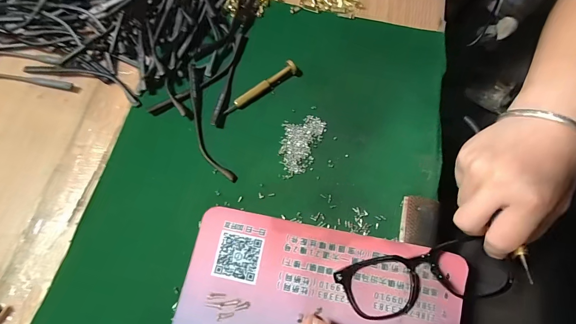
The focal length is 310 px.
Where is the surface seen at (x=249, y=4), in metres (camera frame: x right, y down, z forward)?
(-0.045, -0.181, 0.358)

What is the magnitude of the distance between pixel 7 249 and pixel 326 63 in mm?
353

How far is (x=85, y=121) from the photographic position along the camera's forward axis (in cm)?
31.6

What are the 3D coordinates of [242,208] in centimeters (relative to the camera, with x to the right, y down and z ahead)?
(-4.2, 4.3, 28.7)

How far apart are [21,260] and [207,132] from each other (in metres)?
0.196

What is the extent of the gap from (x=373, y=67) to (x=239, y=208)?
8.35 inches

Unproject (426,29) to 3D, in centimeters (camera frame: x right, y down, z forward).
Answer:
(16.0, -15.3, 36.0)

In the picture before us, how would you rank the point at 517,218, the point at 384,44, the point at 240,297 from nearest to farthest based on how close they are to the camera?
1. the point at 517,218
2. the point at 240,297
3. the point at 384,44

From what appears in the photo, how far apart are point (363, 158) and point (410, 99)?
0.283 ft

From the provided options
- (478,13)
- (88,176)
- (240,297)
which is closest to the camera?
(240,297)

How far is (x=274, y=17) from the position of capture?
36.0 centimetres

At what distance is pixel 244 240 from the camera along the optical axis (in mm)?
273

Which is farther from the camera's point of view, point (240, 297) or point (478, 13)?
point (478, 13)

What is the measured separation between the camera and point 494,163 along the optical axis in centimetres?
22.0

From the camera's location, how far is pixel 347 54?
0.350 m

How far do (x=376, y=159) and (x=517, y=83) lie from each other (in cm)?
118.3

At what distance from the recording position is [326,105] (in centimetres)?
32.6

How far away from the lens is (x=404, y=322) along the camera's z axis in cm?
25.2

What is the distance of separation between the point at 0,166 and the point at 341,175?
1.075 ft

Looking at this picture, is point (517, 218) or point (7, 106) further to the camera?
point (7, 106)

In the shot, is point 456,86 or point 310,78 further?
point 456,86

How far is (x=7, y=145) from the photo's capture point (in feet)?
1.005

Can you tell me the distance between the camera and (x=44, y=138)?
0.310 meters
